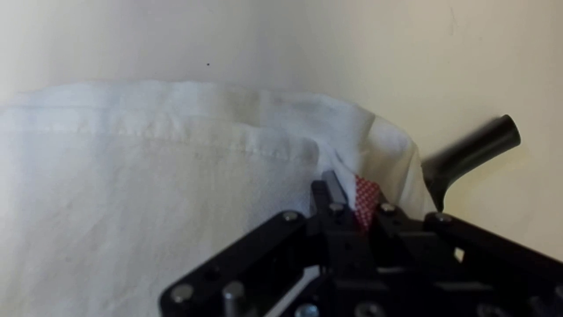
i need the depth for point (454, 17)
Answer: 315 millimeters
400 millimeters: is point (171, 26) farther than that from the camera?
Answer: no
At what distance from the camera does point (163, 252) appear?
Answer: 164 millimeters
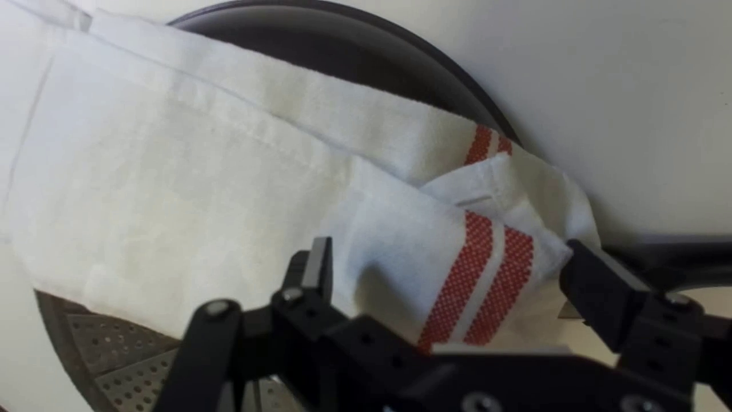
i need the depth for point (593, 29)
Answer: 231 millimeters
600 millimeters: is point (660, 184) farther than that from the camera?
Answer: no
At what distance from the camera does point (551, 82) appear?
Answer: 239 millimeters
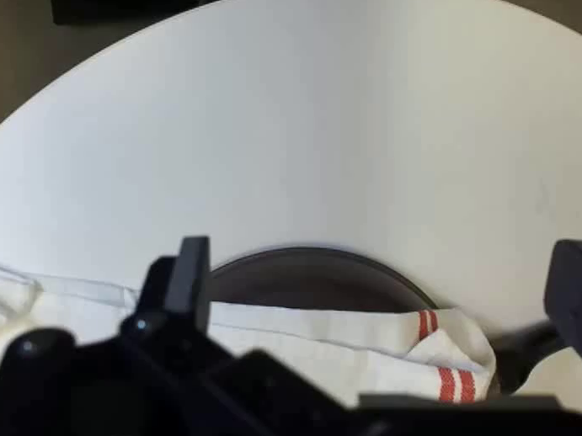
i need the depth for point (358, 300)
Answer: 534 millimeters
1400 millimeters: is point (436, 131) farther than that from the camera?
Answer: no
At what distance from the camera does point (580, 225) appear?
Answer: 587 millimeters
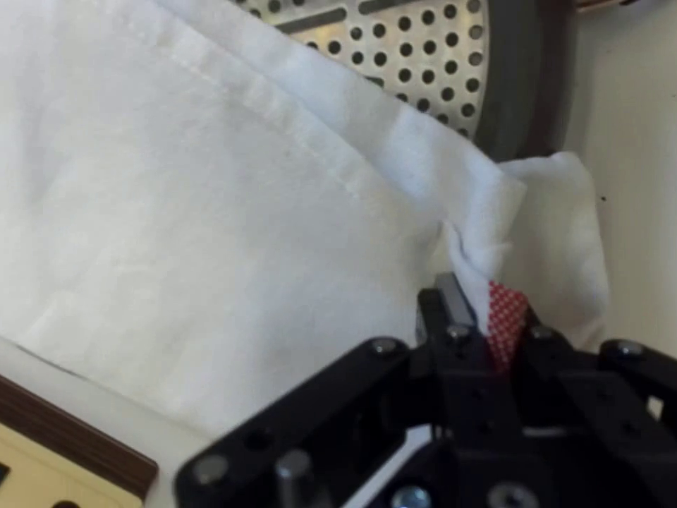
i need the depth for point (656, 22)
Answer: 250 millimeters
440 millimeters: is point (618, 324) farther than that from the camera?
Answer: no
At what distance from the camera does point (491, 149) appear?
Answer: 215 millimeters
